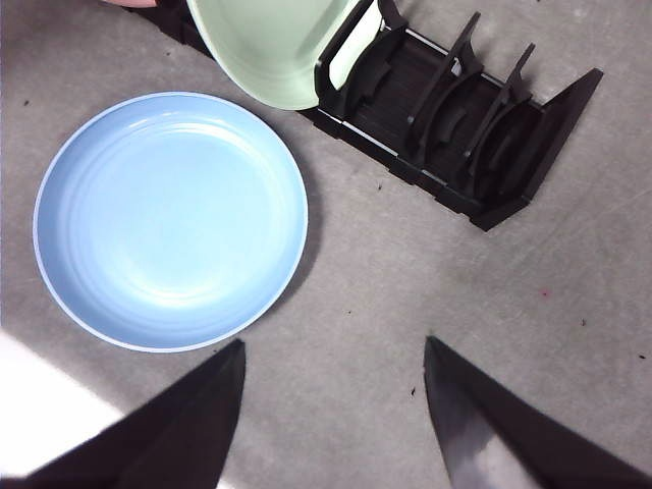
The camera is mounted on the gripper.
| estimated width of the blue plate at (170, 213) | 20 centimetres |
